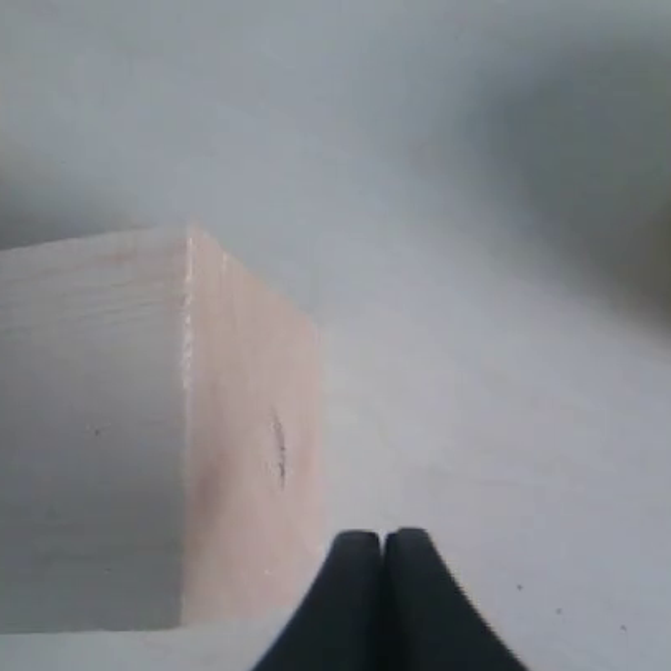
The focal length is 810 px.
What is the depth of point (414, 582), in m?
0.098
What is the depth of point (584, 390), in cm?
21.8
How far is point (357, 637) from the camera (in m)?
0.086
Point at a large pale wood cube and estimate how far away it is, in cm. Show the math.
Pixel: (86, 438)
Opposite edges: (76, 241), (86, 628)
Size in pixels = sqrt((86 - 76)^2 + (628 - 241)^2) = 387 px
Physical size ≈ 7.7 cm
Distance = focal length * physical size / size in pixels = 810 * 7.7 / 387 = 16.1 cm
